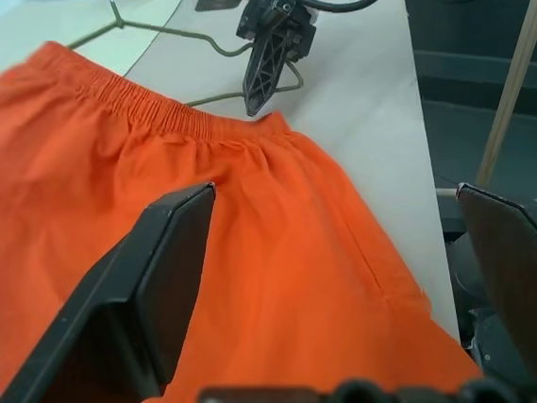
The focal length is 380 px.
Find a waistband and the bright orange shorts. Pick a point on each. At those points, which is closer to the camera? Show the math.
Waistband: at (147, 108), depth ≈ 33.8 cm
Bright orange shorts: at (311, 301), depth ≈ 24.3 cm
Depths: 24.3 < 33.8
Answer: bright orange shorts
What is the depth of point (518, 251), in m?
0.077
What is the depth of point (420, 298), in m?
0.236
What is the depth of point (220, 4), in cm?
33.2
